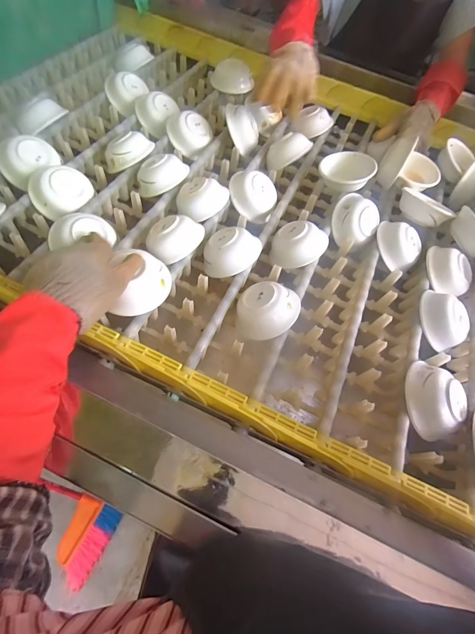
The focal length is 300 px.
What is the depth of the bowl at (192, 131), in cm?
70.5
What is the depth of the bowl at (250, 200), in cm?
62.8
